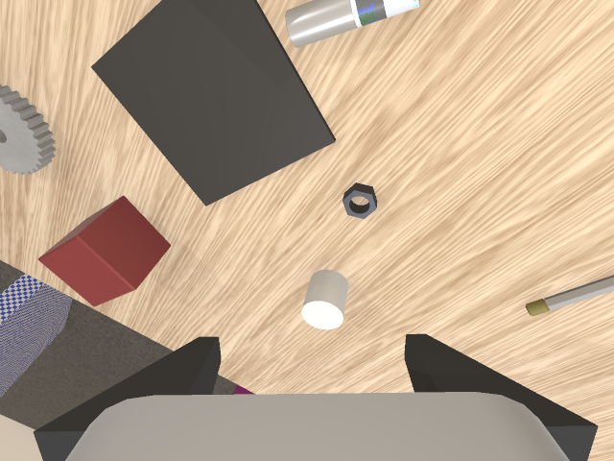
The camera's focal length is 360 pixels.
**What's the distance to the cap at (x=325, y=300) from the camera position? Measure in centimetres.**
21.4

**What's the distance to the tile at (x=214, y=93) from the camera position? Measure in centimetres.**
17.7

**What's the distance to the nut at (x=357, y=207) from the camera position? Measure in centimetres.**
19.9

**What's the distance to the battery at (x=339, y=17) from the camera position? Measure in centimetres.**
13.8

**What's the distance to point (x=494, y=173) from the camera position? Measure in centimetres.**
17.5

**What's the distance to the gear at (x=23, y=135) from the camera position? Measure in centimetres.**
20.7

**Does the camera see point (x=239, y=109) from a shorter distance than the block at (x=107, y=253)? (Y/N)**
Y.

